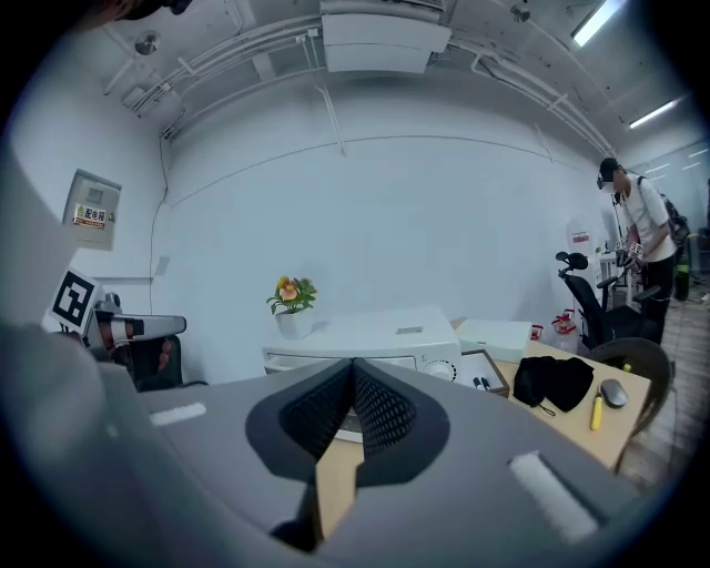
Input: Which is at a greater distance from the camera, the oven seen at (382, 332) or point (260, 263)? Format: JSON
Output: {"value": "point (260, 263)"}
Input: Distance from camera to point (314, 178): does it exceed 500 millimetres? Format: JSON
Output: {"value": true}
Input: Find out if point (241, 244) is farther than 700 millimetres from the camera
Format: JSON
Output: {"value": true}
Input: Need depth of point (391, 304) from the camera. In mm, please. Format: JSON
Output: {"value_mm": 1005}
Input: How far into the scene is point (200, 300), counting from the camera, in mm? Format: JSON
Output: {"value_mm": 1028}
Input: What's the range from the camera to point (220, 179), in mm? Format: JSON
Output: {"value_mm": 1026}
